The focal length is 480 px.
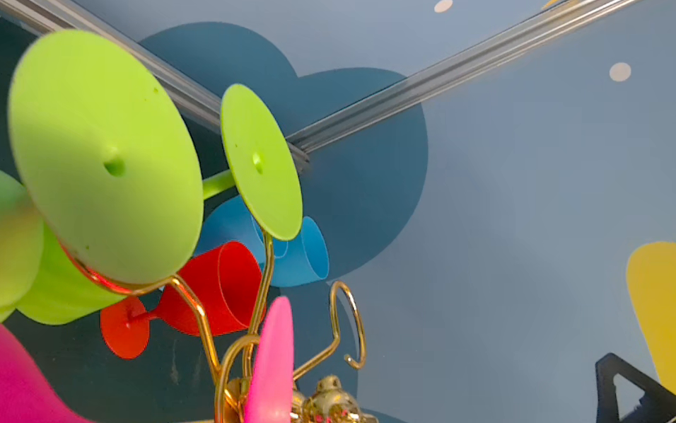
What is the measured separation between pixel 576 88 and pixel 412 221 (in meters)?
0.297

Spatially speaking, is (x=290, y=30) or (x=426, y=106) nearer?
(x=290, y=30)

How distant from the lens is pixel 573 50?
82.9cm

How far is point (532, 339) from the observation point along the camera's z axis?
2.618 feet

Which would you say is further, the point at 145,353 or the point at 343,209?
the point at 343,209

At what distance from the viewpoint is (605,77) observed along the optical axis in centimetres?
80.9

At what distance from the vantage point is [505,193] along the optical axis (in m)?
0.838

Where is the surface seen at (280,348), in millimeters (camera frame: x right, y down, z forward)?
(-13, 28, 100)

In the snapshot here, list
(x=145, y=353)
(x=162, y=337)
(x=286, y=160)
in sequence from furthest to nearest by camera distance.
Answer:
(x=162, y=337) > (x=145, y=353) > (x=286, y=160)

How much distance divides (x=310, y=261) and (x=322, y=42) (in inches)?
11.72

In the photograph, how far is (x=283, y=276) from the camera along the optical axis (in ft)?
2.146

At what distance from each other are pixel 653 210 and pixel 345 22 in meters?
0.485

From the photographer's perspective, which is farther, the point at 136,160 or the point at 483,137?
the point at 483,137

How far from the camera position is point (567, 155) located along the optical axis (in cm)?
81.4

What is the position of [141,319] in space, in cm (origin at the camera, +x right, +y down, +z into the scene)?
(-22.2, 11.6, 50.0)

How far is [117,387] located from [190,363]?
12.7 centimetres

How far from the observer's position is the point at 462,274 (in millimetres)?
845

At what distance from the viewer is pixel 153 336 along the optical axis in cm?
53.1

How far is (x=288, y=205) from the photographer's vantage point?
0.245 m

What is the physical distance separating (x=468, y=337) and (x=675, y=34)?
484 millimetres

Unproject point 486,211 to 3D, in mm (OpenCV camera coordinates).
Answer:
(226, 6, 844)

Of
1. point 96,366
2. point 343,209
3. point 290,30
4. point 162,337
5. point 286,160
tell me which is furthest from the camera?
point 343,209

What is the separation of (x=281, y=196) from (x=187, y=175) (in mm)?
67
